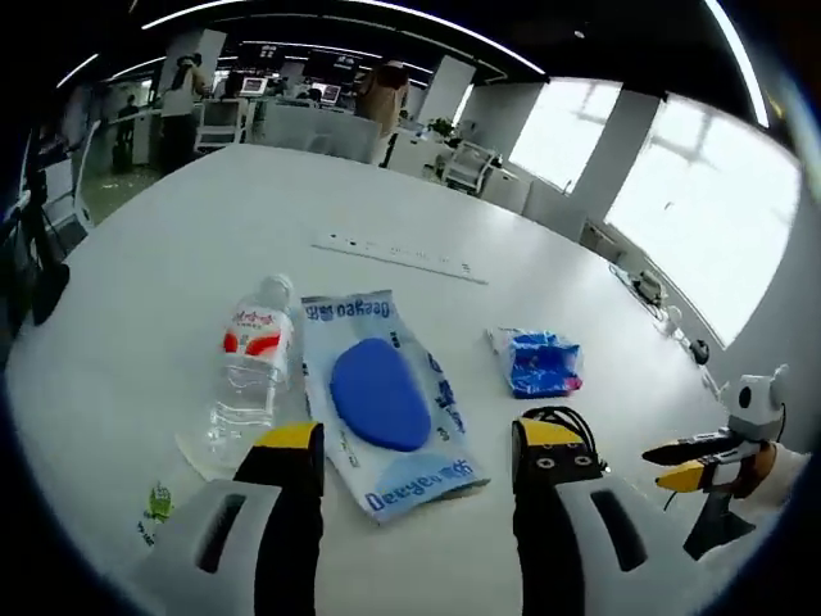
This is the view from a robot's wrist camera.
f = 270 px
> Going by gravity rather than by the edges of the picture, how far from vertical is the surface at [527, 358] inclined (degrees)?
28
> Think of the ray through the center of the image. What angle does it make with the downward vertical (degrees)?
52
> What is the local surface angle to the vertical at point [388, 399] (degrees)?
87
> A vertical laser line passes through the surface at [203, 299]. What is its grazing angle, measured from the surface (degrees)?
90
